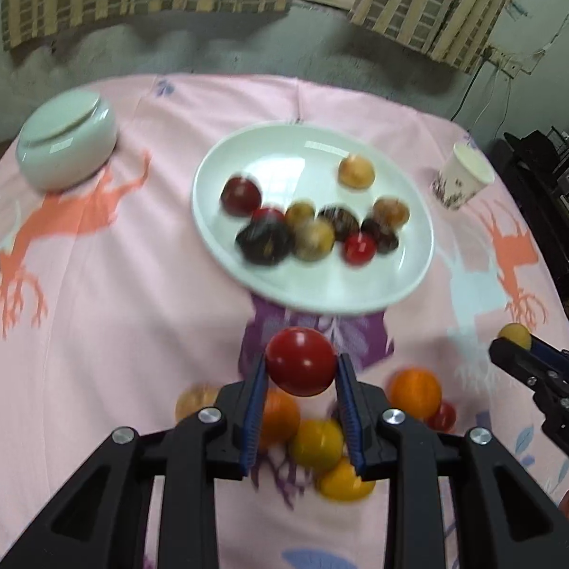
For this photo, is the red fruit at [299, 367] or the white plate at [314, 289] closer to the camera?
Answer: The red fruit
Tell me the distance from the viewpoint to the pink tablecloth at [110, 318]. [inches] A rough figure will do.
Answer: 8 inches
